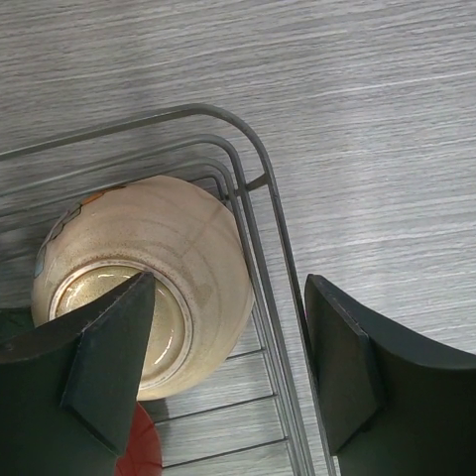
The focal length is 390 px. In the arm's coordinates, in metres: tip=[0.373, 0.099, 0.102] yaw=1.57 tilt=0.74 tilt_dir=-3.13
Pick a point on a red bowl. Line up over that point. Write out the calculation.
Red bowl: at (141, 460)
Spot straight below the gripper: (228, 278)
Offset right in the picture ≈ -0.047 m
Offset up in the picture ≈ -0.107 m
Picture right, in the arm's axes = (cos(yaw), sin(yaw)) = (cos(1.57), sin(1.57)) = (0.001, 1.000)
Picture up, in the arm's axes = (-sin(yaw), cos(yaw)) = (-1.000, 0.001)
Move = offset right × picture right + offset up × picture up = -0.047 × (0.001, 1.000) + (-0.107) × (-1.000, 0.001) = (0.107, -0.047) m
Goal = tip + move = (0.373, 0.099) + (0.107, -0.047) = (0.480, 0.052) m
Length of the move = √(0.107² + (-0.047)²) = 0.117 m
Lined up before moving (within 0.02 m)? 0.117 ≥ 0.02, so no
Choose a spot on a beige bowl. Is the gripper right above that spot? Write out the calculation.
Beige bowl: at (159, 225)
Spot straight below the gripper: (228, 278)
Offset right in the picture ≈ -0.027 m
Offset up in the picture ≈ 0.022 m
Picture right, in the arm's axes = (cos(yaw), sin(yaw)) = (cos(1.57), sin(1.57)) = (0.001, 1.000)
Picture up, in the arm's axes = (-sin(yaw), cos(yaw)) = (-1.000, 0.001)
Move = offset right × picture right + offset up × picture up = -0.027 × (0.001, 1.000) + 0.022 × (-1.000, 0.001) = (-0.022, -0.027) m
Goal = tip + move = (0.373, 0.099) + (-0.022, -0.027) = (0.351, 0.072) m
Length of the move = √((-0.022)² + (-0.027)²) = 0.035 m
Lined up (within 0.02 m)? 0.035 ≥ 0.02, so no
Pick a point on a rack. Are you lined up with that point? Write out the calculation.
Rack: at (238, 423)
Spot straight below the gripper: (228, 278)
Offset right in the picture ≈ 0.005 m
Offset up in the picture ≈ -0.120 m
Picture right, in the arm's axes = (cos(yaw), sin(yaw)) = (cos(1.57), sin(1.57)) = (0.001, 1.000)
Picture up, in the arm's axes = (-sin(yaw), cos(yaw)) = (-1.000, 0.001)
Move = offset right × picture right + offset up × picture up = 0.005 × (0.001, 1.000) + (-0.120) × (-1.000, 0.001) = (0.120, 0.005) m
Goal = tip + move = (0.373, 0.099) + (0.120, 0.005) = (0.493, 0.104) m
Length of the move = √(0.120² + 0.005²) = 0.120 m
Lined up (within 0.02 m)? 0.120 ≥ 0.02, so no
